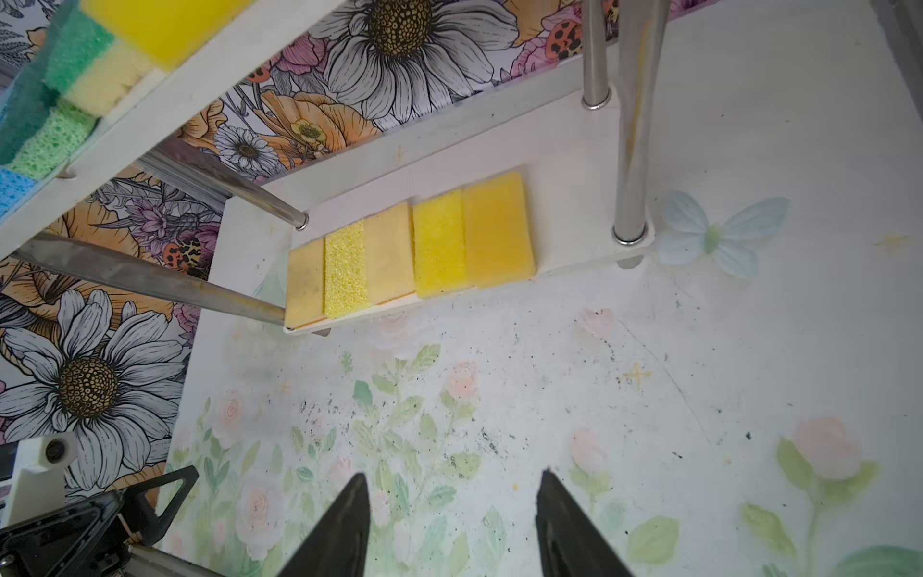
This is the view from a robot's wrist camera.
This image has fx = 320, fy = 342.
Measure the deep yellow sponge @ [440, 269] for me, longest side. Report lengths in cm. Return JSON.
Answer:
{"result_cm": 11.4}
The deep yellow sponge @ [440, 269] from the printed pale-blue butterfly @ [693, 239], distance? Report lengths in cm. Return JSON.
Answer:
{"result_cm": 27.7}
